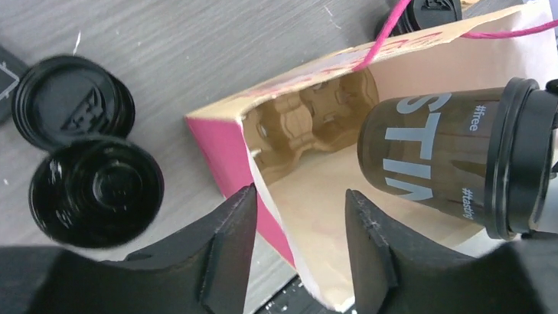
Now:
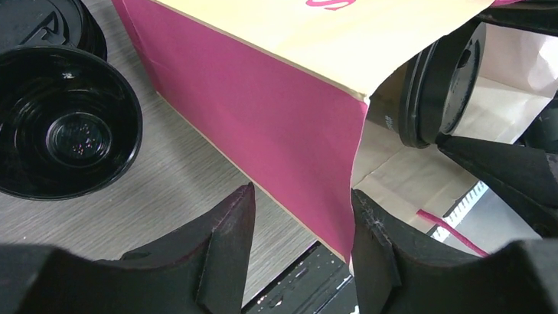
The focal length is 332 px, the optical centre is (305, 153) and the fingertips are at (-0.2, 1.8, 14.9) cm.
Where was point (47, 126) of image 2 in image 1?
[92, 178]
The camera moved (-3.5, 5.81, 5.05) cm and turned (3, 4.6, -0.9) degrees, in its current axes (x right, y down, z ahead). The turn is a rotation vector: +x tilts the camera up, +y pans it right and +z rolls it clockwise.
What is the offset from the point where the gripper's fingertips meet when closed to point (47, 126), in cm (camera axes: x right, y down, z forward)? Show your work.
Same point in image 1: (92, 178)
Lens distortion: small
With the camera's turn undone = (92, 178) rotated by (-3, -4.6, 0.9) degrees = (50, 194)
Disparity in y = 194 - 126 = 68 px
Pixels from centre = 194 - 153 = 41 px
Depth = (focal length * move down - pixels from centre * move ahead) / disparity = (332 * 5.81 - 41 * 5.05) / 68 = (1928.92 - 207.05) / 68 = 1721.87 / 68 = 25.3 cm
Right of the camera ~ -19.9 cm
Down from the camera ~ -2.0 cm
Offset = (right, down, depth) - fingertips = (-19.9, -2.0, 25.3) - (-0.2, 1.8, 14.9) = (-19.7, -3.8, 10.4) cm
Would the fingertips close on that exact spot? no
